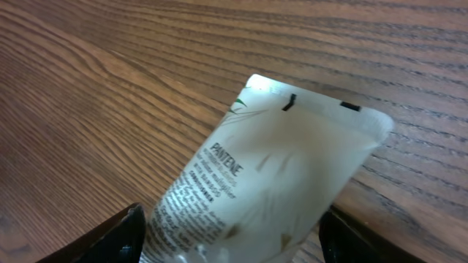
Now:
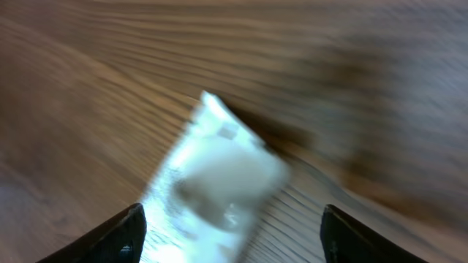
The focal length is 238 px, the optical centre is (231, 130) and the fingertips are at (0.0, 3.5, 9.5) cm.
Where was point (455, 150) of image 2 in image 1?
out of view
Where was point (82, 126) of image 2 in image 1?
[81, 130]
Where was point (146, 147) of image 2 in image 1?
[164, 160]
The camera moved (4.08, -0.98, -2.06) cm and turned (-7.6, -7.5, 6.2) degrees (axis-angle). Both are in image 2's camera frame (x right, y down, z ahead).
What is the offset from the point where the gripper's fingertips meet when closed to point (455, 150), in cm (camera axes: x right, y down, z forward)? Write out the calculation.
In image 1: out of view, so can't triangulate
Estimated depth ≈ 9.0 cm
Right of the camera = (x − centre x) × depth ÷ focal length = (455 − 231) × 9.0 ÷ 238 = 8.5 cm
Down from the camera = (y − centre y) × depth ÷ focal length = (150 − 130) × 9.0 ÷ 238 = 0.8 cm
From the fingertips = (right, down, depth) − fingertips = (8.5, 0.8, 9.0) − (0.0, 3.5, 9.5) = (8.5, -2.7, -0.5) cm
Is that point where the fingertips would close? no
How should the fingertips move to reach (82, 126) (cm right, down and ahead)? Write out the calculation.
In image 1: (81, 130)
Lens distortion: small
Corrected for the turn = (81, 130) rotated by (7.6, 7.5, -6.2) degrees = (120, 113)
Disparity in x = 120 − 82 = 38 px
Pixels from centre = 120 − 231 = -111 px
Depth = (focal length × move right − pixels from centre × move ahead) ÷ disparity = (238 × 4.08 − (-111) × (-2.06)) ÷ 38 = (971.04 − 228.66) ÷ 38 = 742.38 ÷ 38 = 19.5 cm
Right of the camera = (x − centre x) × depth ÷ focal length = (82 − 231) × 19.5 ÷ 238 = -12.2 cm
Down from the camera = (y − centre y) × depth ÷ focal length = (126 − 130) × 19.5 ÷ 238 = -0.3 cm
From the fingertips = (right, down, depth) − fingertips = (-12.2, -0.3, 19.5) − (0.0, 3.5, 9.5) = (-12.2, -3.8, 10.0) cm
Is that point where the fingertips would close? no
